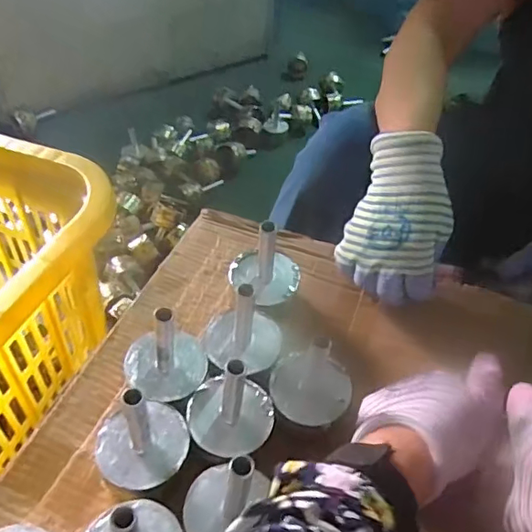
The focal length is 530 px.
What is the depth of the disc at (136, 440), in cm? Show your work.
Edge pixels: (164, 403), (121, 488)
True span ≈ 6.1 cm
Span in pixels = √((164 - 121)² + (488 - 403)²) = 95 px
Depth = focal length · true span / span in pixels = 530 · 6.1 / 95 = 34.0 cm
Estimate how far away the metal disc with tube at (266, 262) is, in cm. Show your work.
Edge pixels: (274, 226), (230, 284)
True span ≈ 6.1 cm
Span in pixels = √((274 - 230)² + (284 - 226)²) = 73 px
Depth = focal length · true span / span in pixels = 530 · 6.1 / 73 = 44.3 cm
